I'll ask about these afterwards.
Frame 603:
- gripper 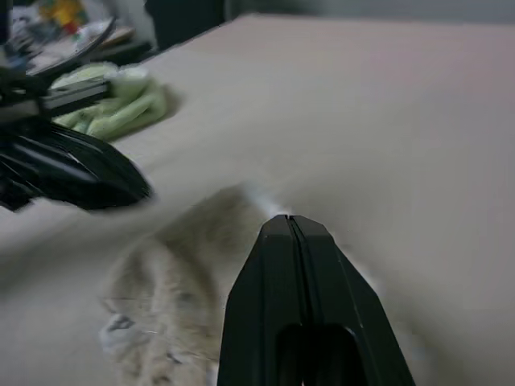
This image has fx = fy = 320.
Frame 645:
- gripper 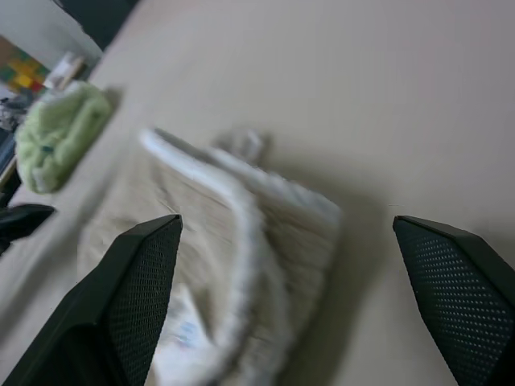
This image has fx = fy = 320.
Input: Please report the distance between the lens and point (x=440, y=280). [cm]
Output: Around 7.7 centimetres
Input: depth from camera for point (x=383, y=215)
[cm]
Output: Around 11.9 centimetres
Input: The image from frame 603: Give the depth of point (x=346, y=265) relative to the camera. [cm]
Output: Around 7.2 centimetres
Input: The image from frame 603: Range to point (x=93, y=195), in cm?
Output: Around 12.0 centimetres
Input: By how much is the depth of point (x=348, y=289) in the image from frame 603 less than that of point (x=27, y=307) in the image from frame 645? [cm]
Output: 27.5 centimetres
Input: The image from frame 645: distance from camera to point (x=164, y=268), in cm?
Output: Around 8.6 centimetres
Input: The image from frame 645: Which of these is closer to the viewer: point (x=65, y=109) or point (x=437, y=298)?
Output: Point (x=437, y=298)
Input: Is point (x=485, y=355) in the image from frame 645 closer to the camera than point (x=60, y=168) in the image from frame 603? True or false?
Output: True
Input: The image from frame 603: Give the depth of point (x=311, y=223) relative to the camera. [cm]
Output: Around 8.5 centimetres
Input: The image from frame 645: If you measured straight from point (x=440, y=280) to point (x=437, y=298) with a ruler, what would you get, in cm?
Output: Around 0.5 centimetres
